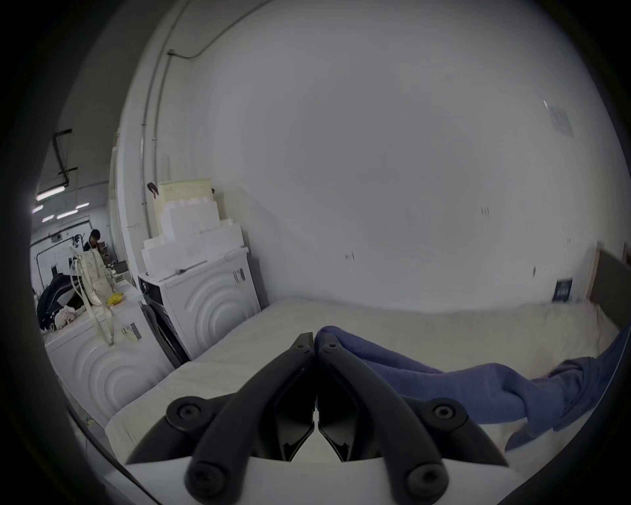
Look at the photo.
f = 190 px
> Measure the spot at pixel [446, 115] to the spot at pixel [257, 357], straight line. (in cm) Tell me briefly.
approx 124.1 centimeters
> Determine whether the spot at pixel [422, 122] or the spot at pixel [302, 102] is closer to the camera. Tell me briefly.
Going with the spot at pixel [422, 122].
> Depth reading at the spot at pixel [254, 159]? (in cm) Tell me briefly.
Approximately 100.9 centimeters.
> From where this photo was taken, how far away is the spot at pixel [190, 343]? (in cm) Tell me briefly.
Close to 68.1 centimeters.
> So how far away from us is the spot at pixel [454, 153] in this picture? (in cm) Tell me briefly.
About 55.2 centimeters from the camera.
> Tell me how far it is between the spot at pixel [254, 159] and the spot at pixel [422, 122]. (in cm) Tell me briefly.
Approximately 93.5 centimeters.
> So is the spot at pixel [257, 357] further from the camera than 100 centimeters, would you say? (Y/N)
N
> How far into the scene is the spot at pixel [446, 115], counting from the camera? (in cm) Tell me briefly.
Roughly 50.9 centimeters.
